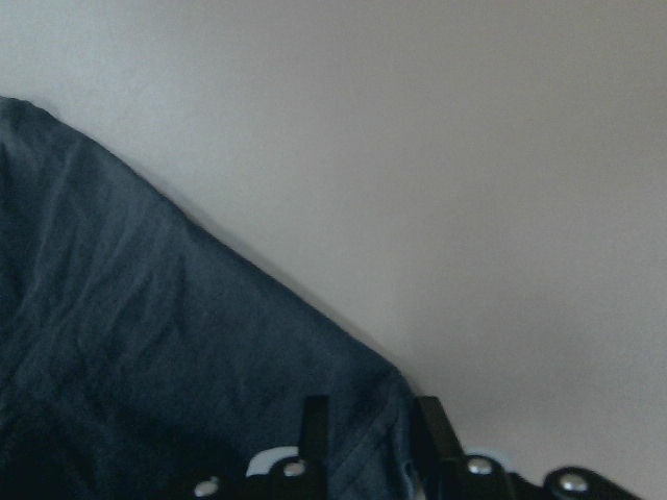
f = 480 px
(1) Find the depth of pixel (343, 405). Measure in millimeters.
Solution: 178
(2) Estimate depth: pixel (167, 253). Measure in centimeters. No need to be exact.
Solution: 20
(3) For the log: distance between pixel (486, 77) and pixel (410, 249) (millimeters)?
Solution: 75
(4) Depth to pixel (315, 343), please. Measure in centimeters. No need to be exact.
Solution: 19
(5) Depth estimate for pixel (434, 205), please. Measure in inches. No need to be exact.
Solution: 7
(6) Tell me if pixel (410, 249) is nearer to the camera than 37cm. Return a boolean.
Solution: true
